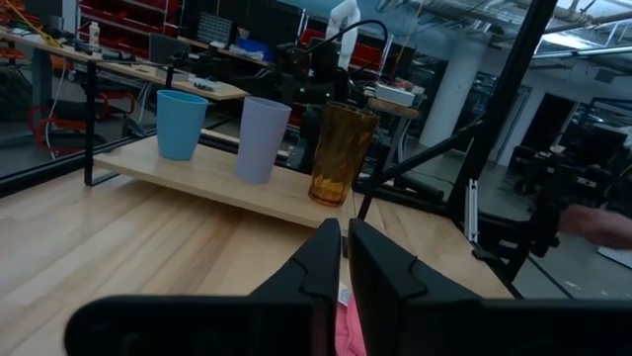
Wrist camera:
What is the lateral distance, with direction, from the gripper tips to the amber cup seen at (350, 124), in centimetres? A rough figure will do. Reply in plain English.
It's 4 cm right.
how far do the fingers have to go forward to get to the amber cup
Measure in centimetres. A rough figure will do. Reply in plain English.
39 cm from the fingertips.
